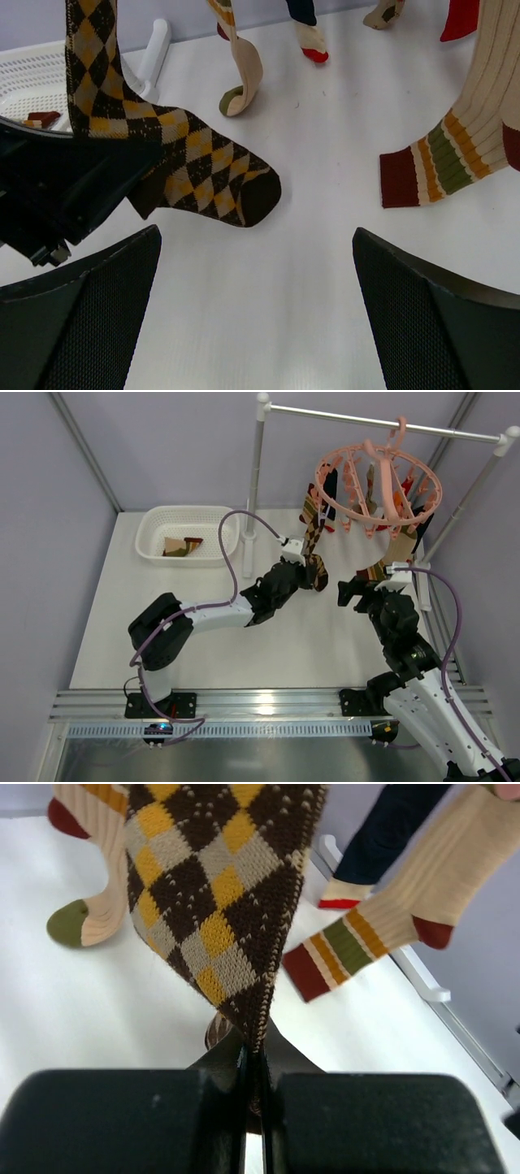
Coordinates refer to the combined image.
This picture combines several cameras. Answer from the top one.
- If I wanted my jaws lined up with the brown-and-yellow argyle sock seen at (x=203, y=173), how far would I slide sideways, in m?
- left by 0.048 m
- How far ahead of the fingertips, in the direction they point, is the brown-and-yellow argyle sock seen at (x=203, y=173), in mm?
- 108 mm
